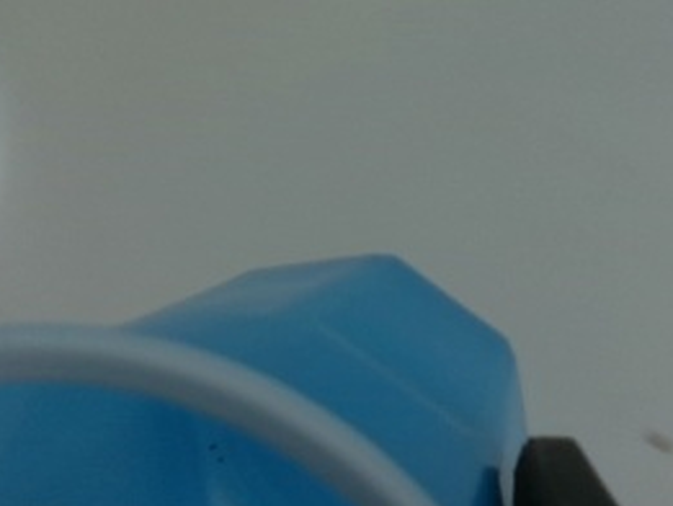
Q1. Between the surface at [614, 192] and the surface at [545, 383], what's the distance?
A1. 4.1 cm.

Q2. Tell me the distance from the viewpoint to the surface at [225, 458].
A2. 15.9 cm.

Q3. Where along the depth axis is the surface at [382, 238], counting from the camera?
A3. 23.3 cm.

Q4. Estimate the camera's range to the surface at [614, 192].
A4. 22.7 cm.

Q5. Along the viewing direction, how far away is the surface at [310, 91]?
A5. 23.2 cm.

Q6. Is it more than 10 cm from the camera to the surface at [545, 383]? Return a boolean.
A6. True

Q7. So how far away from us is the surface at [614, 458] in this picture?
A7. 23.1 cm.

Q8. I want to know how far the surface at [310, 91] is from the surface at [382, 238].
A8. 3.3 cm.

